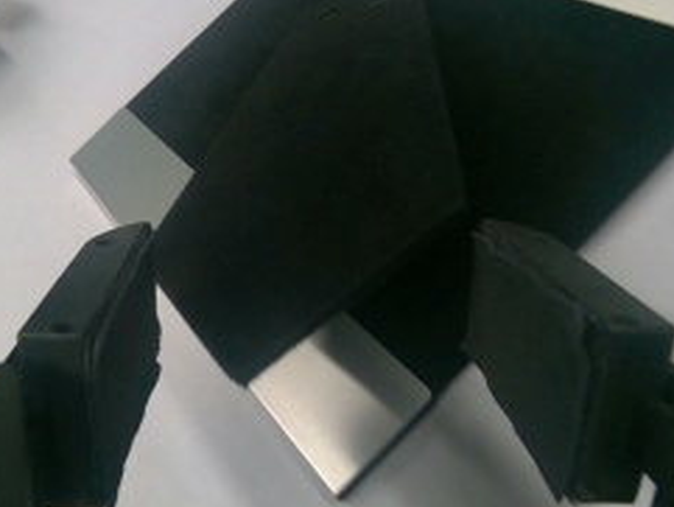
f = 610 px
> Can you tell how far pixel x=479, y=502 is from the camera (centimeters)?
It's about 12.0 cm away.
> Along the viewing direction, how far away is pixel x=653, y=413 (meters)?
That's 0.069 m.
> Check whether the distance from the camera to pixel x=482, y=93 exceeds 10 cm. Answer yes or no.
Yes.
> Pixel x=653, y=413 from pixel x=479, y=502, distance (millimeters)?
I get 60 mm.
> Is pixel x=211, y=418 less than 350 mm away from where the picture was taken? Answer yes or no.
Yes.
